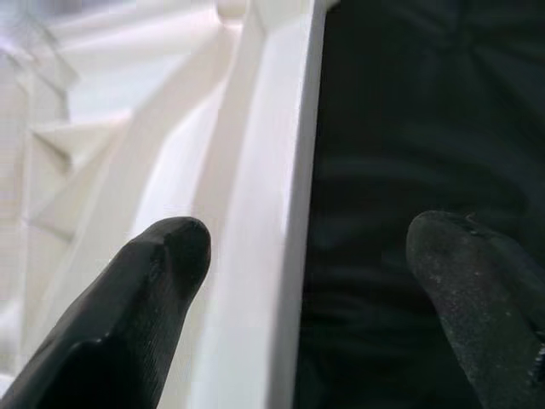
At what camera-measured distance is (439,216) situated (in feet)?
0.29

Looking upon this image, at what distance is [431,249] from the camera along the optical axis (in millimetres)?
89

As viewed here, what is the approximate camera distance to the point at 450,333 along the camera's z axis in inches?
3.30

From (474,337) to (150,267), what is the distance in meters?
0.07

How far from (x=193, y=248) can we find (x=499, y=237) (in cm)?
7.2

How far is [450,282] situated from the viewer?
82 millimetres

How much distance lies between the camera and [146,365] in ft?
0.20

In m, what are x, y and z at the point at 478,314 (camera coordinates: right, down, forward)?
(0.043, 0.023, 0.073)

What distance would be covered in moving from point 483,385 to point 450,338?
1.4cm

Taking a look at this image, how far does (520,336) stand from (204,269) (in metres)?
0.07

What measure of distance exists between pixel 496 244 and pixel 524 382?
25 millimetres

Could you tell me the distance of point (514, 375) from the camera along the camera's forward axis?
6.3 cm

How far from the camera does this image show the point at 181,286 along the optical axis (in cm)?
8.3

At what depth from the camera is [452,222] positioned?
3.22 inches

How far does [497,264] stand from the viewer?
66 mm

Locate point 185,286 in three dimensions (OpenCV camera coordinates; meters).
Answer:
(-0.022, 0.020, 0.086)

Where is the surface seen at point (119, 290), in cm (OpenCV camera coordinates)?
(-2.7, 1.5, 6.0)
